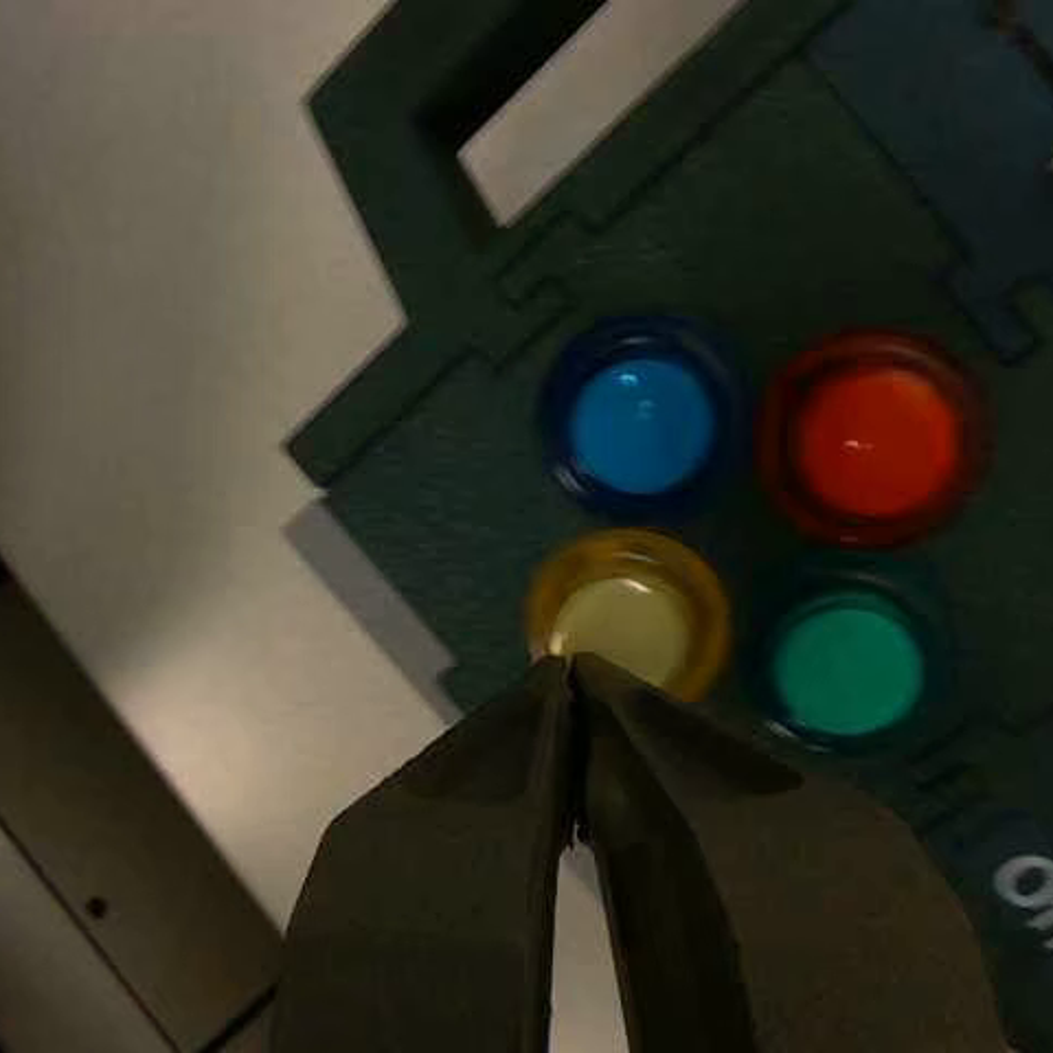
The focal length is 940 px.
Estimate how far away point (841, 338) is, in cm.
13.7
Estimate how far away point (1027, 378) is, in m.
0.133
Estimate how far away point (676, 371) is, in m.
0.136
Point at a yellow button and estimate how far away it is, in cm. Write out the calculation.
Position in the image: (630, 608)
Endpoints: (533, 578), (732, 634)
Span in pixels = sqrt((732 - 533)^2 + (634 - 578)^2) = 207 px
Real span: about 3.3 cm
Depth = focal length * real span / span in pixels = 940 * 3.3 / 207 = 15.0 cm
